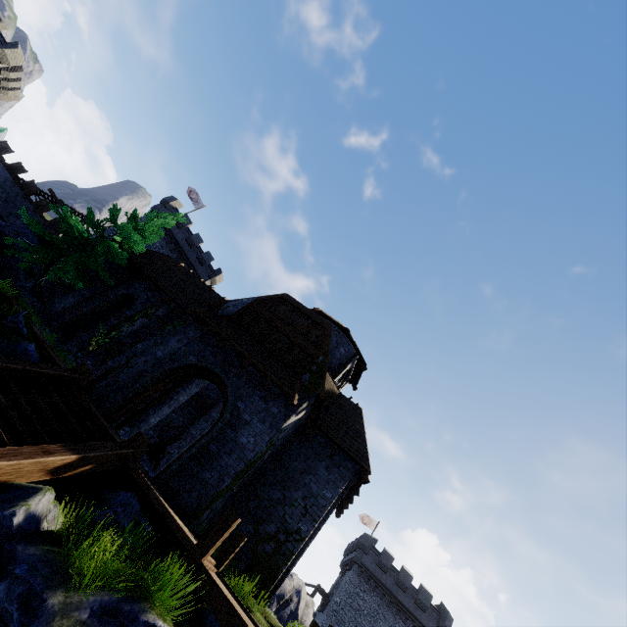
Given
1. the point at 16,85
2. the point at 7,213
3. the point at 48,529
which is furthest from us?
the point at 16,85

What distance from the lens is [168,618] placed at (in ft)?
17.4

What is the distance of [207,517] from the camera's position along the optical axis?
1092 centimetres

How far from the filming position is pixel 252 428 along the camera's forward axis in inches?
436

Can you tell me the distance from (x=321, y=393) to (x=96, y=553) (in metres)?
8.45

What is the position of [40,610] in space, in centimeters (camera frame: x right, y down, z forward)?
(-358, 390, 411)

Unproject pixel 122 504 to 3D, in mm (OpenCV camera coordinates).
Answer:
(-4271, 4271, 7027)

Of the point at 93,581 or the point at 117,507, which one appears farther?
the point at 117,507

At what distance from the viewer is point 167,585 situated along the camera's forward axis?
5.27 metres

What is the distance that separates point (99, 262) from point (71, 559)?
16.5 meters

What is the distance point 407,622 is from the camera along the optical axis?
3403 cm

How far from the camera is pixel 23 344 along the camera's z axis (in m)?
8.24

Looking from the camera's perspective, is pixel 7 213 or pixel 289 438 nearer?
pixel 289 438

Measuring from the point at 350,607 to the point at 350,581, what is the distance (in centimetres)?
221

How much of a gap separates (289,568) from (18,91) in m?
53.4

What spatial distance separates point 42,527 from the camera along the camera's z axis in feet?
17.1

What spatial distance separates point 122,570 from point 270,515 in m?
8.08

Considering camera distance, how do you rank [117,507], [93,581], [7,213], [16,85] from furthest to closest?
[16,85], [7,213], [117,507], [93,581]

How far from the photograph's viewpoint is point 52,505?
5.41 meters

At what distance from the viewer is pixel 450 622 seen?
3403 centimetres

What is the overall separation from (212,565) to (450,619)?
135ft

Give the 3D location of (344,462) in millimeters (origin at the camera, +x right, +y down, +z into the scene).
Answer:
(1334, 6460, 13555)

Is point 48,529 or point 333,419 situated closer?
point 48,529
